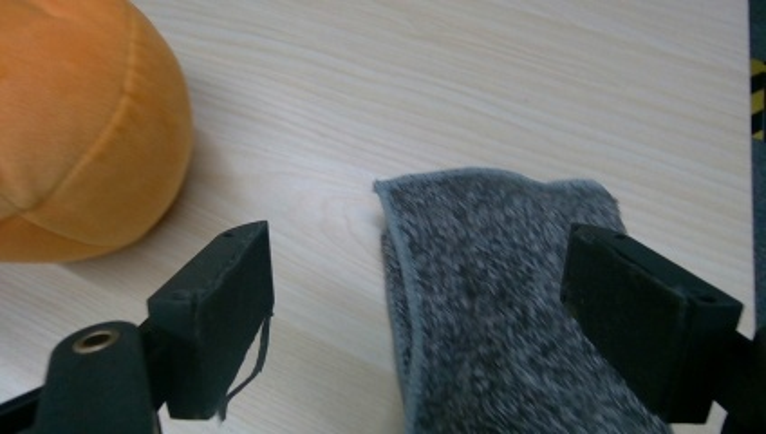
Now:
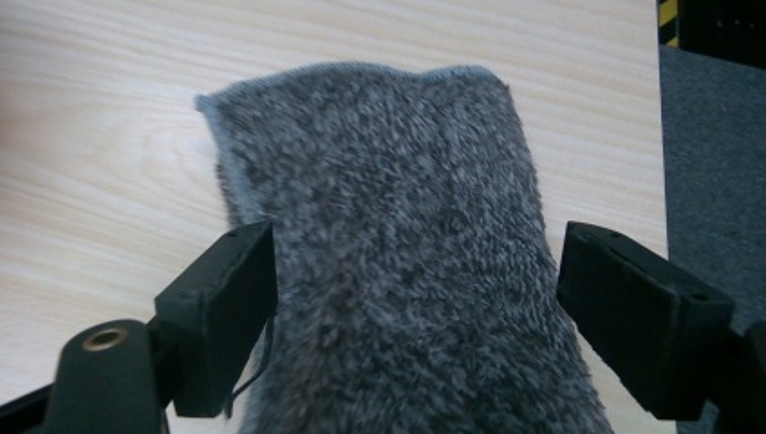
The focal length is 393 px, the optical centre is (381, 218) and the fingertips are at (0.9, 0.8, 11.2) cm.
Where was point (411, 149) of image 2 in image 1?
[542, 247]
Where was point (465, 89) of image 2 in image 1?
[582, 200]
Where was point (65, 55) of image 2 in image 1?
[267, 131]
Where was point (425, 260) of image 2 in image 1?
[556, 338]
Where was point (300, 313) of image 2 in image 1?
[444, 362]
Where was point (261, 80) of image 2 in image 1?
[424, 175]
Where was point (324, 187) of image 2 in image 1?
[472, 267]
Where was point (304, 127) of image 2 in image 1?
[458, 217]
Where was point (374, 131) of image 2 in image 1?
[515, 229]
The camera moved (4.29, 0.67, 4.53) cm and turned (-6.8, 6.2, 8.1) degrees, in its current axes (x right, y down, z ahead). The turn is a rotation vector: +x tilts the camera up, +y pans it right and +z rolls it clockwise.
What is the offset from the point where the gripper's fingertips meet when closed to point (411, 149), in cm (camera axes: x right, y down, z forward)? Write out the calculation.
In image 1: (542, 247)
Lens distortion: small
Corrected for the turn = (542, 247) rotated by (6.8, -6.2, -8.1) degrees = (494, 181)
Shift in x = 494 - 411 = 83 px
Pixels from centre = 494 - 381 = 113 px
Depth = (focal length * move right - pixels from centre * move ahead) / shift = (393 * 4.29 - 113 * 4.53) / 83 = (1685.97 - 511.89) / 83 = 1174.08 / 83 = 14.1 cm
Right of the camera = (x - centre x) * depth / focal length = (411 - 381) * 14.1 / 393 = 1.1 cm
Down from the camera = (y - centre y) * depth / focal length = (149 - 218) * 14.1 / 393 = -2.5 cm
From the fingertips = (right, down, depth) - fingertips = (1.1, -2.5, 14.1) - (0.9, 0.8, 11.2) = (0.2, -3.3, 2.9) cm
Between the fingers? no
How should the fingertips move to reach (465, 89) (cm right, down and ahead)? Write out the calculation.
In image 1: (582, 200)
Lens distortion: small
Corrected for the turn = (582, 200) rotated by (6.8, -6.2, -8.1) degrees = (526, 130)
Shift in x = 526 - 465 = 61 px
Pixels from centre = 526 - 381 = 145 px
Depth = (focal length * move right - pixels from centre * move ahead) / shift = (393 * 4.29 - 145 * 4.53) / 61 = (1685.97 - 656.85) / 61 = 1029.12 / 61 = 16.9 cm
Right of the camera = (x - centre x) * depth / focal length = (465 - 381) * 16.9 / 393 = 3.6 cm
Down from the camera = (y - centre y) * depth / focal length = (89 - 218) * 16.9 / 393 = -5.5 cm
From the fingertips = (right, down, depth) - fingertips = (3.6, -5.5, 16.9) - (0.9, 0.8, 11.2) = (2.7, -6.3, 5.7) cm
Between the fingers? no
